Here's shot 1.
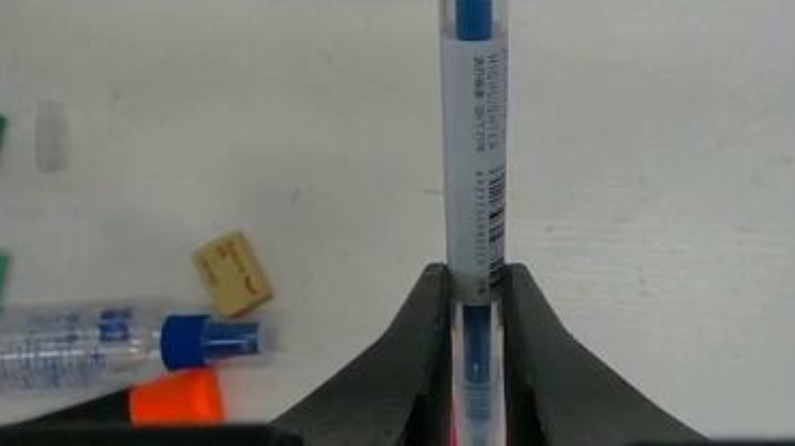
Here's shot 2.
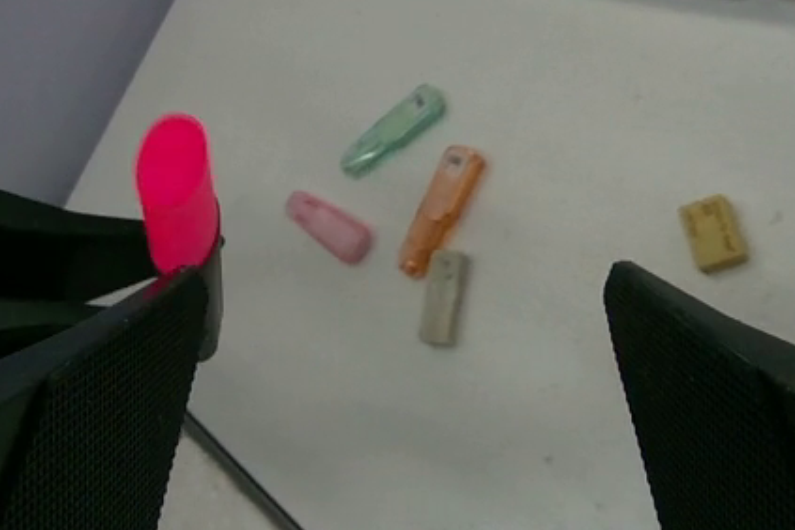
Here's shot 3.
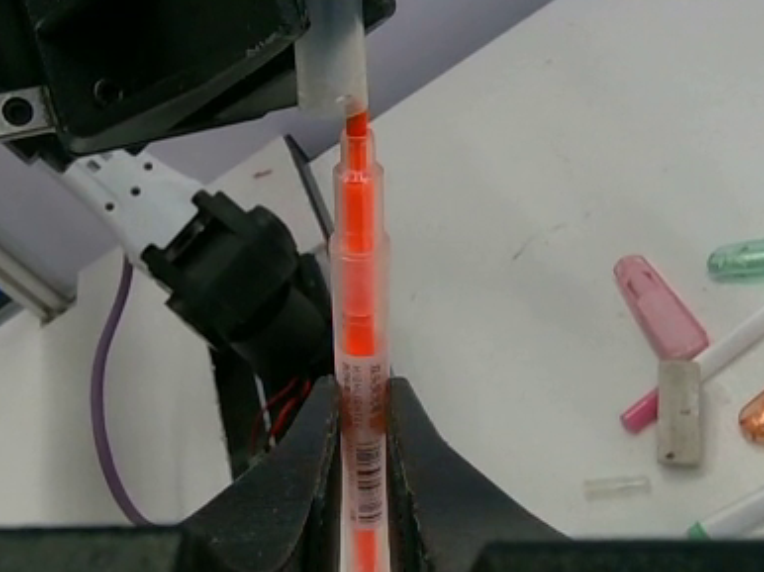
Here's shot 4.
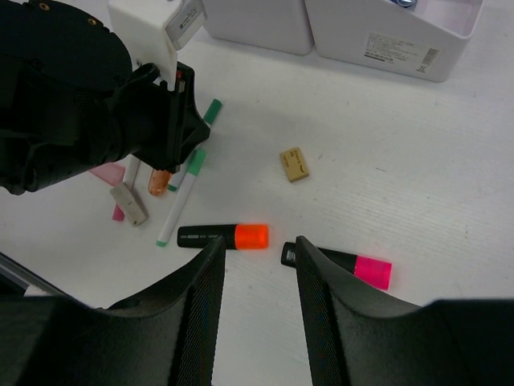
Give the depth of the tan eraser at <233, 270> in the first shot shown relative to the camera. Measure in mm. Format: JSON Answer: {"result_mm": 359}
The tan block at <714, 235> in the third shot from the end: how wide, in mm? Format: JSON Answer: {"result_mm": 24}
